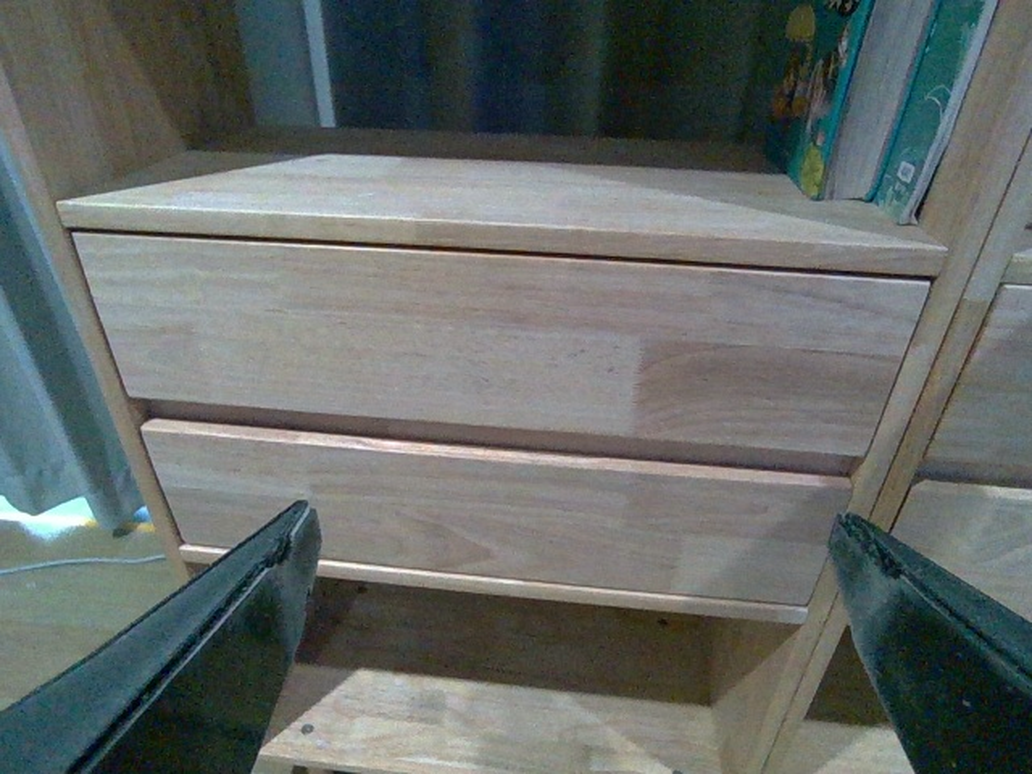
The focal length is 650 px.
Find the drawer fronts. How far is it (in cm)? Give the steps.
Pixel: (486, 345)
Endpoints: (104, 329), (893, 378)
Apparent span = √((893 − 104)² + (378 − 329)²) = 791 px
Real span ≈ 53.4 cm
Depth = focal length × real span ÷ apparent span = 650 × 53.4 ÷ 791 = 43.9 cm
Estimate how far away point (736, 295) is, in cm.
38.3
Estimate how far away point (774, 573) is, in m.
0.502
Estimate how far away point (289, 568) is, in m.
0.089
